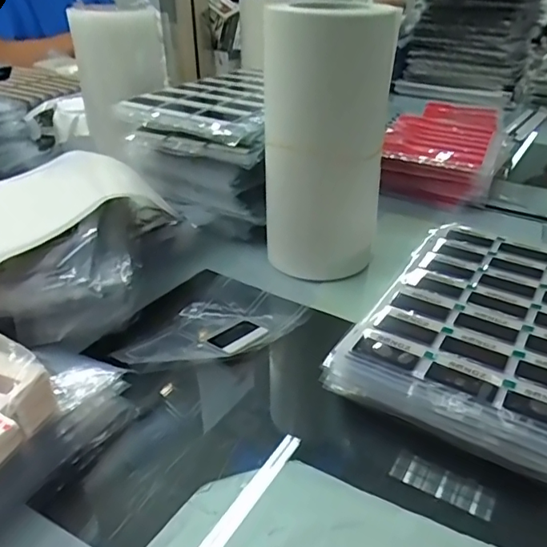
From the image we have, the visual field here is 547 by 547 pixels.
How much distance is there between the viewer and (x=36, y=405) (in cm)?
35.1

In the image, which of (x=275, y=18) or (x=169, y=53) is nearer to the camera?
(x=275, y=18)

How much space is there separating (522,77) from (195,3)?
1105mm

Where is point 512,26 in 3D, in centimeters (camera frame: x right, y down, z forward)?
(73.8, -76.3, 159.0)

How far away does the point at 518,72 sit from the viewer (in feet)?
5.099

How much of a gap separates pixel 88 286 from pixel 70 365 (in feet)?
0.232

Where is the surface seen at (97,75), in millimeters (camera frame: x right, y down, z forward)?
(-263, -295, 795)

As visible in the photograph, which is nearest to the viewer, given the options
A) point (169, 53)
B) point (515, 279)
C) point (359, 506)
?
point (359, 506)

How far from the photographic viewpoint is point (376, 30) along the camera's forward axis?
1.523ft

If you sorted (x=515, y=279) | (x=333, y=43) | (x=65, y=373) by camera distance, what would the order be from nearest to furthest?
(x=65, y=373)
(x=333, y=43)
(x=515, y=279)

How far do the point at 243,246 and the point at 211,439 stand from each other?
311 mm

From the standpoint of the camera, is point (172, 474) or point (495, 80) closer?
point (172, 474)

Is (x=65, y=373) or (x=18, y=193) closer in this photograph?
(x=65, y=373)

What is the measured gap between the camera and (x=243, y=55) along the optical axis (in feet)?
3.248

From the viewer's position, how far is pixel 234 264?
633 mm

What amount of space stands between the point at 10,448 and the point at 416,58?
1519 mm

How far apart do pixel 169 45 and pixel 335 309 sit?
0.652m

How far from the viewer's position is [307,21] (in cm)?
46.4

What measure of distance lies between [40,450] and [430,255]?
16.60 inches

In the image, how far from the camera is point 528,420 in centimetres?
36.3

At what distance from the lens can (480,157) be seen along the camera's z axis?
0.782 meters

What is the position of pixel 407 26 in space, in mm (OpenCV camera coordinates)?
(405, -743, 1567)

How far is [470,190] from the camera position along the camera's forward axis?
763 mm
